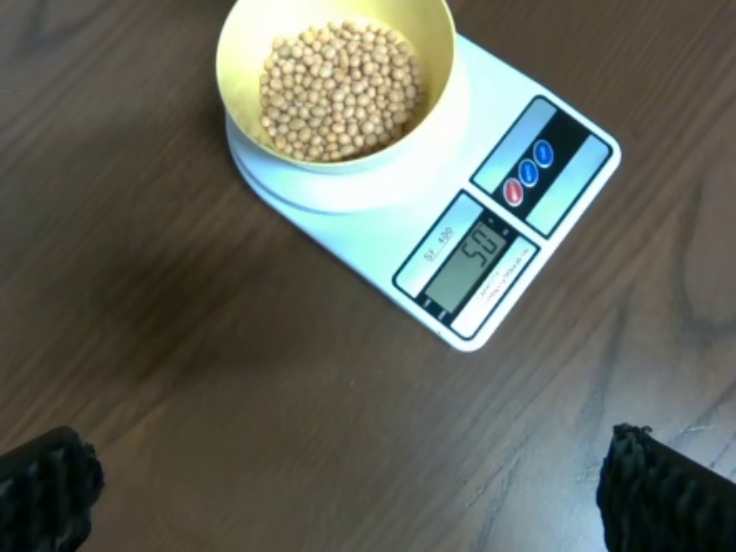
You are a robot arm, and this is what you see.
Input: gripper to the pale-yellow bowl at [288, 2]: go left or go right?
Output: left
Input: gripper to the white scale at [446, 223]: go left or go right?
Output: right
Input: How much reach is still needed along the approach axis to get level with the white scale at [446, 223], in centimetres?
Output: 21.4cm
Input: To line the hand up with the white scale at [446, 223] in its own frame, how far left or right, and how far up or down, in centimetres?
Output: right by 5.3cm, down by 3.6cm
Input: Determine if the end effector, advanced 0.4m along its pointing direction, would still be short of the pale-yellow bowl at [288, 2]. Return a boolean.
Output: false
